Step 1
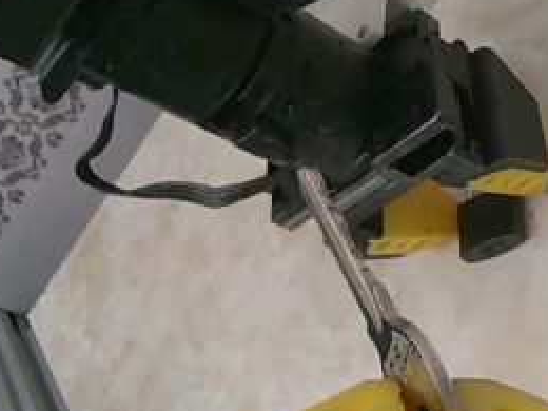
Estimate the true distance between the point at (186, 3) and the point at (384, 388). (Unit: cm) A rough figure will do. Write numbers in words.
Twenty centimetres
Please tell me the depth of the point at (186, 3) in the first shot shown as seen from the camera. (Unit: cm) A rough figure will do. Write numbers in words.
Twenty-six centimetres
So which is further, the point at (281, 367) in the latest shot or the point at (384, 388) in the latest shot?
The point at (281, 367) in the latest shot
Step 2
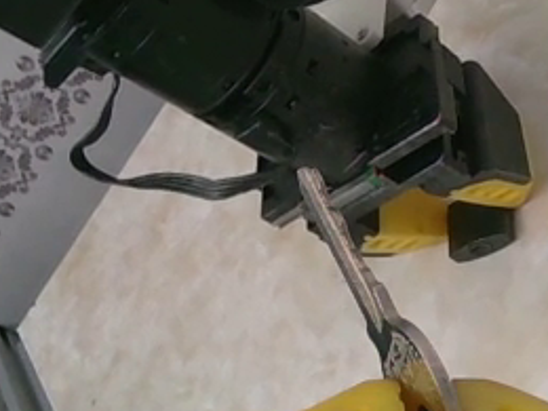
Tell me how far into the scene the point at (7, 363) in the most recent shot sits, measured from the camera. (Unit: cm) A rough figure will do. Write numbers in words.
Seventy-three centimetres
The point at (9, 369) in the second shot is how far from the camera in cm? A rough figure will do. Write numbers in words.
Seventy-two centimetres
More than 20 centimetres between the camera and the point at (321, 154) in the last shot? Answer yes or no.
Yes
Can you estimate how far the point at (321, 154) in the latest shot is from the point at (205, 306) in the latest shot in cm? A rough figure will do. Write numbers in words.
Twenty-five centimetres
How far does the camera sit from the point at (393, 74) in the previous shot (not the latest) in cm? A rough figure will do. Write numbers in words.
Thirty-one centimetres
